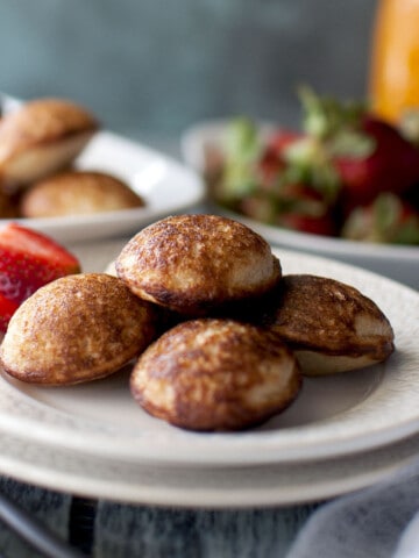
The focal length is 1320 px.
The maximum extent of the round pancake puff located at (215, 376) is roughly 4.7 centimetres.
